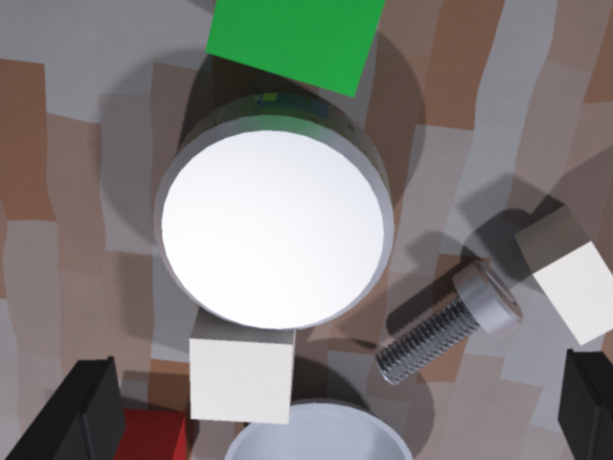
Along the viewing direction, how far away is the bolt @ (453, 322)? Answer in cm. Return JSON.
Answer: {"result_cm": 27.9}
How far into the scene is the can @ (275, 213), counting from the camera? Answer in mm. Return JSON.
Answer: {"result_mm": 245}
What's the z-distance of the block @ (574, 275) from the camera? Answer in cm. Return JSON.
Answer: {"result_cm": 25.5}
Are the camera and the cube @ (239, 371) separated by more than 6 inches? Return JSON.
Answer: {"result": true}
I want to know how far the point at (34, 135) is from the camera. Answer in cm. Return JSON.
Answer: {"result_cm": 27.4}
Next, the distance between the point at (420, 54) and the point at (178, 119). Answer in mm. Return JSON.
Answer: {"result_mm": 92}
